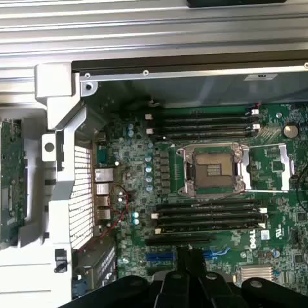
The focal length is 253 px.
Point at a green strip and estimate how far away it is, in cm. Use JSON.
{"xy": [10, 183], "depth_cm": 31.5}
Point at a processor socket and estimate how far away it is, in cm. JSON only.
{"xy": [212, 170], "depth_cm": 35.5}
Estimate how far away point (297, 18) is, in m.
0.391
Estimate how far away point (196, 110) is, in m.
0.361
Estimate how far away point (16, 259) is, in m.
0.371
